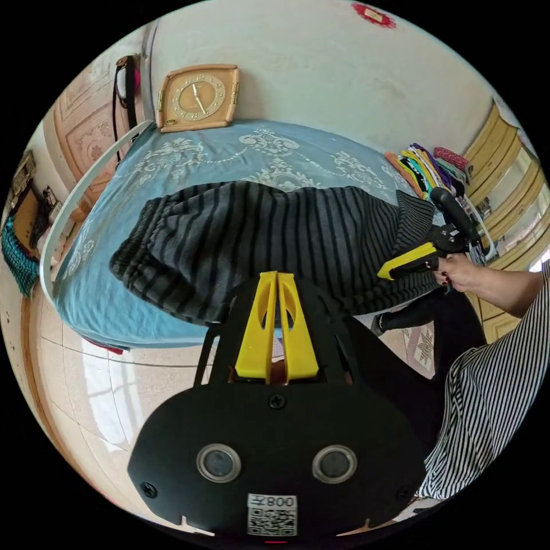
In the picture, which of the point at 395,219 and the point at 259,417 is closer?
the point at 259,417

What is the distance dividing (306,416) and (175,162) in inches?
25.44

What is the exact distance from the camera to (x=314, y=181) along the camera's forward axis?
45.0 cm

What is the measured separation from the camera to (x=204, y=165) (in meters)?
0.39

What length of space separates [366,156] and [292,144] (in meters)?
0.50

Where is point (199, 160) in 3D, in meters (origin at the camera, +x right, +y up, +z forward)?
(-0.250, 0.388, 0.400)

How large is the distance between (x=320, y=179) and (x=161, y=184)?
1.609ft

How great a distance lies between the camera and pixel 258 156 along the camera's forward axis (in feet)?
1.48

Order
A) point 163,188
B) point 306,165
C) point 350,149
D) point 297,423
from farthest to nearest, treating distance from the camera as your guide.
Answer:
point 350,149
point 306,165
point 163,188
point 297,423

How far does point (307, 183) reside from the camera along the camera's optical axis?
17.26 inches

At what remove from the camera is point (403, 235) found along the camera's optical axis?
1.265 feet

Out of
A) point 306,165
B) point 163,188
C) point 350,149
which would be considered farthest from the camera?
point 350,149

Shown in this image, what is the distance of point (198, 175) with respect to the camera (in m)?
0.37

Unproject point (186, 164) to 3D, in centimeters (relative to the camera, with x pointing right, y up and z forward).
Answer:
(-28.5, 36.3, 38.2)

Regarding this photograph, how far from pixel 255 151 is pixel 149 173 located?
367 millimetres

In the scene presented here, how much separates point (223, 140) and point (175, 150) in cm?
18.9

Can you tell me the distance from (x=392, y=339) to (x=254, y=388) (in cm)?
122.4

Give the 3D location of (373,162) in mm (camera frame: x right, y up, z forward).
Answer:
(557, 675, 676)

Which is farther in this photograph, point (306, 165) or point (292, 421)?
point (306, 165)

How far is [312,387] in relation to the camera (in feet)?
0.17

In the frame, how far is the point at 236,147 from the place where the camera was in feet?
1.51

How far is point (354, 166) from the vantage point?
0.58 metres

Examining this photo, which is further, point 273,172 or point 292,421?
point 273,172
